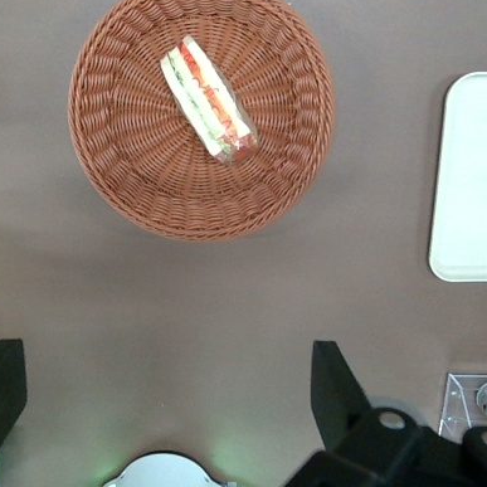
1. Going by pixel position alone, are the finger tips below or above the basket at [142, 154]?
Below.
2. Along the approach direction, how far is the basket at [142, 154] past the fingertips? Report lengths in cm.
About 43.9 cm.
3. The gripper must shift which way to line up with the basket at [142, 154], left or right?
Left.
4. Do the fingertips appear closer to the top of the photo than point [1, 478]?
Yes.
